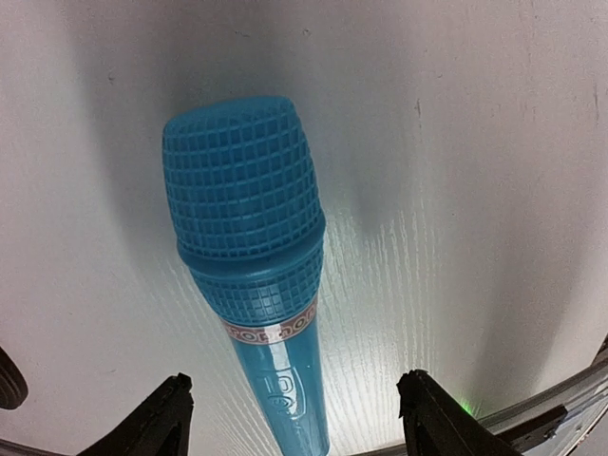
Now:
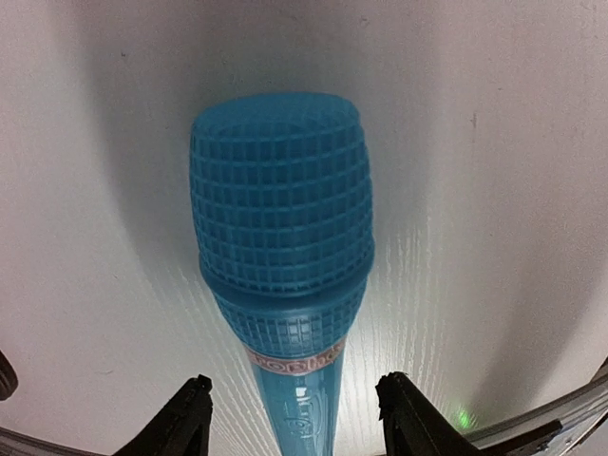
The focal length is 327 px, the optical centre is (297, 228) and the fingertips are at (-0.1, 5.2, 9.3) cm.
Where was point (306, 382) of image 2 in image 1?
[279, 352]
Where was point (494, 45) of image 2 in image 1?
[429, 37]
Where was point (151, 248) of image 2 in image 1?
[142, 244]
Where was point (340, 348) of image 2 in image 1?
[305, 318]
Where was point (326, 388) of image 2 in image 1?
[303, 361]
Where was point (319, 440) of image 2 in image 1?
[307, 421]
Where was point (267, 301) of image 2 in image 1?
[227, 266]
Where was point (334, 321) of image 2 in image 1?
[291, 286]
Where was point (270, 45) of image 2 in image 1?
[229, 60]
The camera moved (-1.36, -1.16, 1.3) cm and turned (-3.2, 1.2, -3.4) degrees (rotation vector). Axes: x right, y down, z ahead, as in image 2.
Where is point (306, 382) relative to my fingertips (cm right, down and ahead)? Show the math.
Match in image 1: (279, 352)
Lens distortion: too large to triangulate
Estimated depth ≈ 9.2 cm
Right of the camera ≈ 0.3 cm
Down from the camera ≈ 4.7 cm
Offset = (right, down, depth) - fingertips = (0.3, 4.7, 9.2) - (-0.1, 5.2, 9.3) = (0.4, -0.5, -0.1) cm
Would closing now pinch that exact spot? yes
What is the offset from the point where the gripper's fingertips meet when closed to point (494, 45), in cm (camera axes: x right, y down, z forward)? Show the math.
Match in image 1: (429, 37)
Lens distortion: too large to triangulate
Estimated depth ≈ 7.9 cm
Right of the camera ≈ 6.2 cm
Down from the camera ≈ -5.8 cm
Offset = (right, down, depth) - fingertips = (6.2, -5.8, 7.9) - (-0.1, 5.2, 9.3) = (6.3, -11.0, -1.4) cm
Would closing now pinch that exact spot? no
